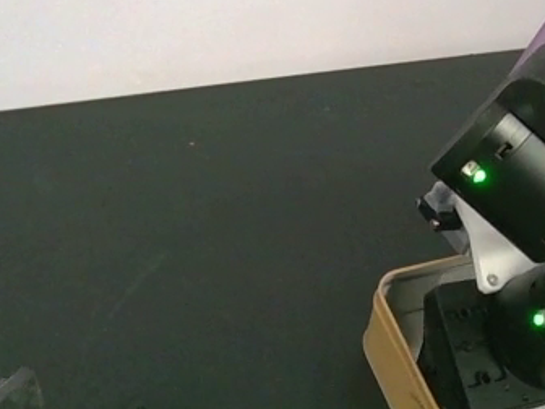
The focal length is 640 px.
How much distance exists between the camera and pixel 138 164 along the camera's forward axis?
1.771 feet

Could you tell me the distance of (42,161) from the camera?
1.760 feet

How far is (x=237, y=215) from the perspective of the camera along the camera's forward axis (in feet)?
1.653

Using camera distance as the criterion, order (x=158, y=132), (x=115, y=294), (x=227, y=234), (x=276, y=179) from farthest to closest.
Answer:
(x=158, y=132) > (x=276, y=179) > (x=227, y=234) > (x=115, y=294)

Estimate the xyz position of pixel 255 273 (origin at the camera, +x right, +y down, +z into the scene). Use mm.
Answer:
(-11, 49, 461)

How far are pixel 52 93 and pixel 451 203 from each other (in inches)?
16.98

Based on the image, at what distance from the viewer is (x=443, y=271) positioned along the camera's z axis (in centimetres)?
41.1

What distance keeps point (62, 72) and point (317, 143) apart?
24.7 cm

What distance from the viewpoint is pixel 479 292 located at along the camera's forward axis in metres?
0.311

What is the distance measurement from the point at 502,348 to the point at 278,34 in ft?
1.465

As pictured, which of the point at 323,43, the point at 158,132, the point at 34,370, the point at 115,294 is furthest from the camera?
the point at 323,43

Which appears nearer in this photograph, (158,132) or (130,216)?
(130,216)

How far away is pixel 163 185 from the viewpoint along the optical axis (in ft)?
1.716

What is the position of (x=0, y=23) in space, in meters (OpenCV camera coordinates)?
(-0.231, -0.155, 0.564)

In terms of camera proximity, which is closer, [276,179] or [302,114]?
[276,179]

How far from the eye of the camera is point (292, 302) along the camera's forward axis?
44.3 centimetres

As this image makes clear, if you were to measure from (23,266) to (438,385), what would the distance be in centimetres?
29.2

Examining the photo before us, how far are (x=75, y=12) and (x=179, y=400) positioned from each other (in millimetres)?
362

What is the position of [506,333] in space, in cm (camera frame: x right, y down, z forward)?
(11.0, 6.0, 28.8)

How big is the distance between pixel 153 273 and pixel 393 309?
169mm

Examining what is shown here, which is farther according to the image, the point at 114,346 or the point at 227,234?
the point at 227,234

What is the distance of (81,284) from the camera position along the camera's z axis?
0.446m

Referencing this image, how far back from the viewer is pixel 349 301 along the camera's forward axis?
1.464 ft
